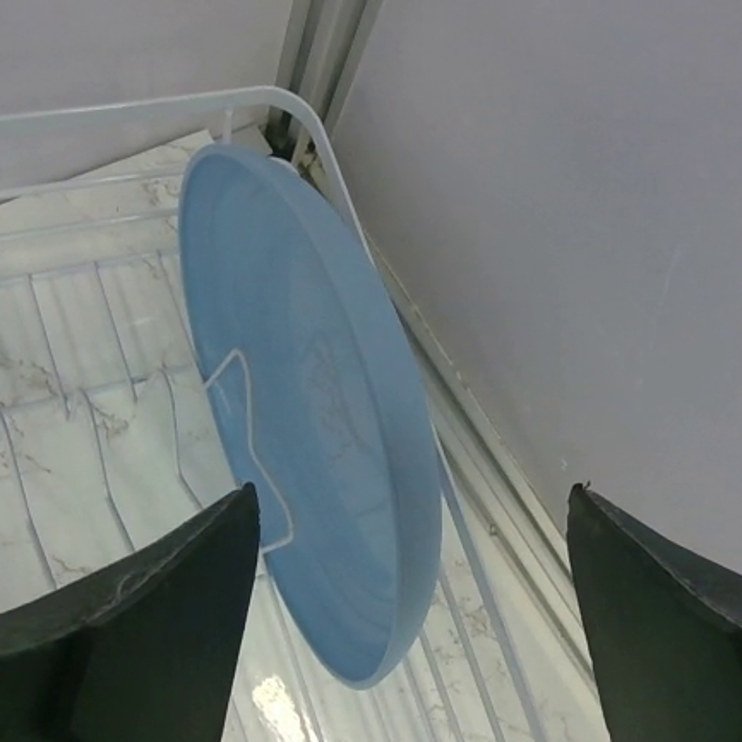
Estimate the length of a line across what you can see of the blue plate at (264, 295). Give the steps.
True size ≈ 16.1 cm
Opposite edges: (239, 148), (400, 658)
Size in the image = sqrt((400 - 239)^2 + (658 - 148)^2) = 535 px
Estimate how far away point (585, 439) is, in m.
0.370
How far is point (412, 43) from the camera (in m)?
0.320
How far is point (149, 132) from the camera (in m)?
0.363
